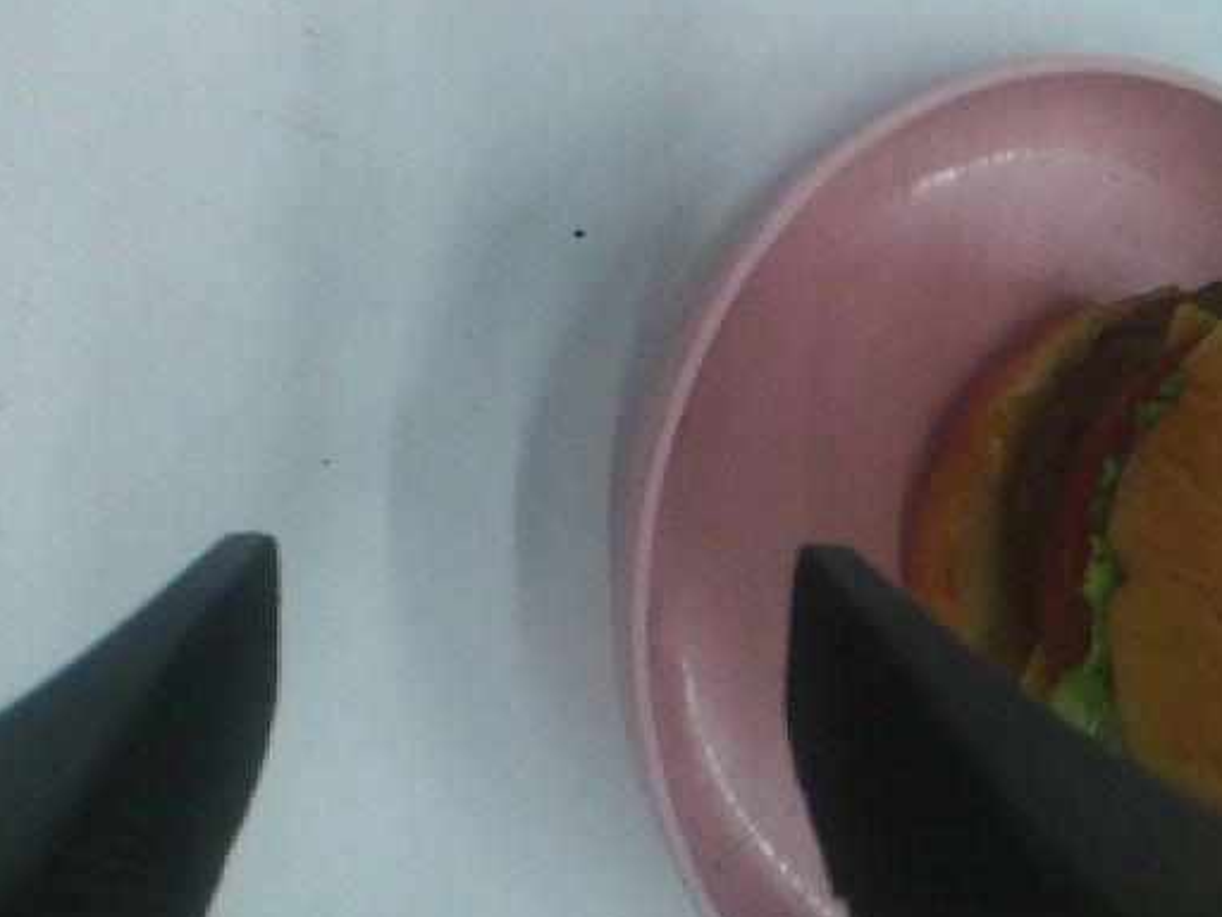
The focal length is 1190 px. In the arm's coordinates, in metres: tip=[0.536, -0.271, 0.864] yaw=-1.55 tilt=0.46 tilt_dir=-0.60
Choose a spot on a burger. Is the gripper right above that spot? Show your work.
Burger: at (1199, 545)
Going straight down, the gripper lands at: (379, 485)
Offset right in the picture ≈ 0.119 m
Offset up in the picture ≈ -0.003 m
Picture right, in the arm's axes = (cos(yaw), sin(yaw)) = (cos(-1.55), sin(-1.55)) = (0.021, -1.000)
Picture up, in the arm's axes = (-sin(yaw), cos(yaw)) = (1.000, 0.021)
Move = offset right · picture right + offset up · picture up = 0.119 · (0.021, -1.000) + (-0.003) · (1.000, 0.021) = (-0.001, -0.119) m
Target = tip + move = (0.536, -0.271) + (-0.001, -0.119) = (0.535, -0.390) m
Distance to move = √((-0.001)² + (-0.119)²) = 0.119 m
Lined up (within 0.02 m)? 0.119 ≥ 0.02, so no
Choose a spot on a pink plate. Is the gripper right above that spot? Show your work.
Pink plate: at (836, 361)
Going straight down, the gripper lands at: (379, 485)
Offset right in the picture ≈ 0.092 m
Offset up in the picture ≈ 0.023 m
Picture right, in the arm's axes = (cos(yaw), sin(yaw)) = (cos(-1.55), sin(-1.55)) = (0.021, -1.000)
Picture up, in the arm's axes = (-sin(yaw), cos(yaw)) = (1.000, 0.021)
Move = offset right · picture right + offset up · picture up = 0.092 · (0.021, -1.000) + 0.023 · (1.000, 0.021) = (0.025, -0.092) m
Target = tip + move = (0.536, -0.271) + (0.025, -0.092) = (0.561, -0.363) m
Distance to move = √(0.025² + (-0.092)²) = 0.095 m
Lined up (within 0.02 m)? 0.095 ≥ 0.02, so no
